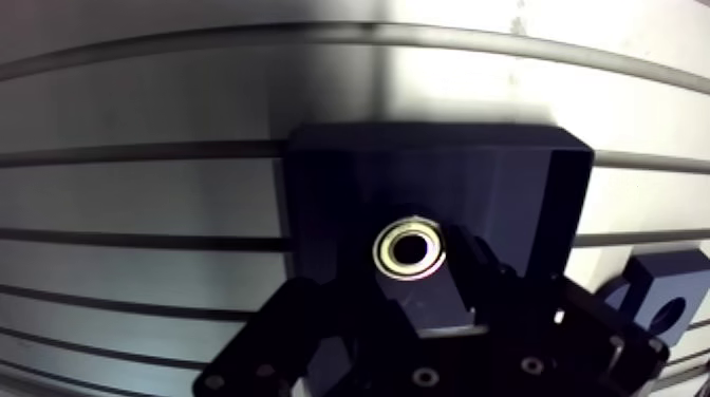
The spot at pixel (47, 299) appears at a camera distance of 8.7 in.
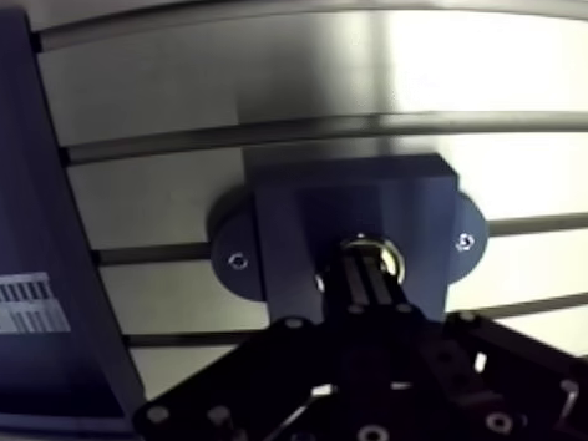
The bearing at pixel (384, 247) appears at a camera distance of 6.8 in.
